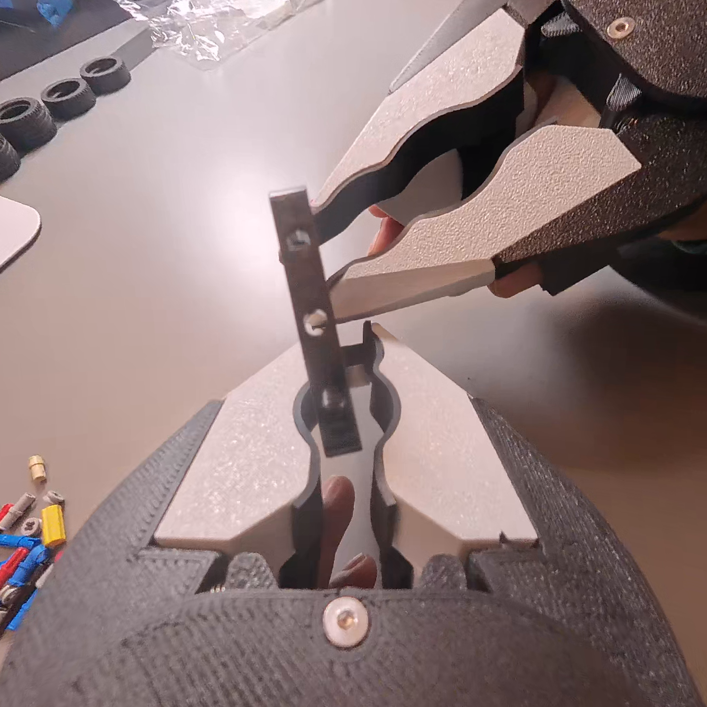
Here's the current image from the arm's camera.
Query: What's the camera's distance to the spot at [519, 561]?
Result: 6.1 cm
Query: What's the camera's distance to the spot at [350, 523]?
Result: 16.2 cm
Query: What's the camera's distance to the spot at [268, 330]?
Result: 21.7 cm
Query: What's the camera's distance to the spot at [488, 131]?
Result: 12.6 cm
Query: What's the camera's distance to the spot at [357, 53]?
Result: 37.5 cm
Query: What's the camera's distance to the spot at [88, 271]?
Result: 25.1 cm
